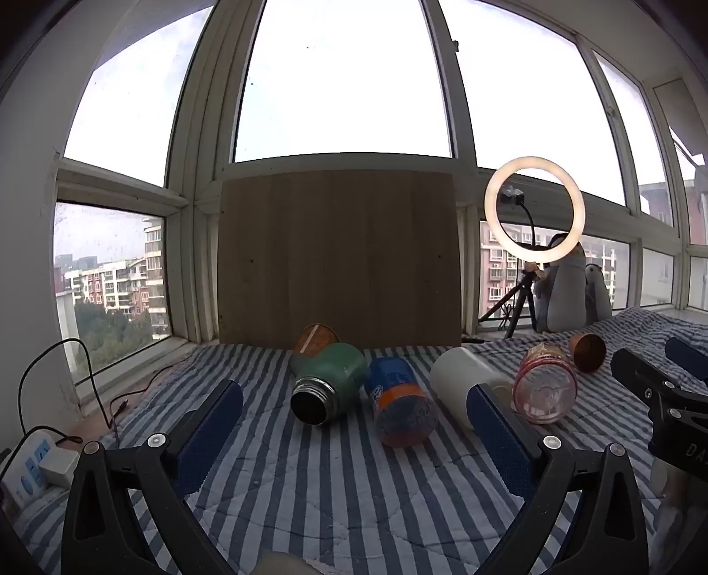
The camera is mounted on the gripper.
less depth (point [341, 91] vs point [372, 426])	point [372, 426]
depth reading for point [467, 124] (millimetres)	574
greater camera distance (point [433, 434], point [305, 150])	point [305, 150]
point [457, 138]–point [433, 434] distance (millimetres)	674
